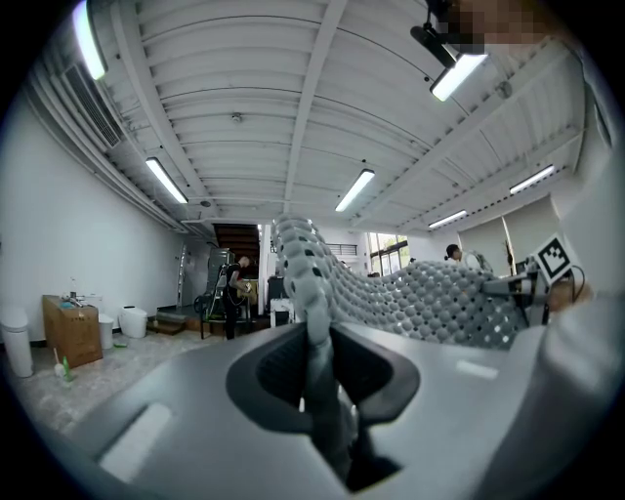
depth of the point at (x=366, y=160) approx. 1.97 m
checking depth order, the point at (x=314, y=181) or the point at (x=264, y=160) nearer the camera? the point at (x=264, y=160)
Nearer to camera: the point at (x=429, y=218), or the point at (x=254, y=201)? the point at (x=254, y=201)
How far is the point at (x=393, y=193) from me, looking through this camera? approx. 2.45 m
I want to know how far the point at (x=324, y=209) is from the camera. approx. 3.45 m
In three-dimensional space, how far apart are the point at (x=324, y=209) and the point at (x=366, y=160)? approx. 1.63 m
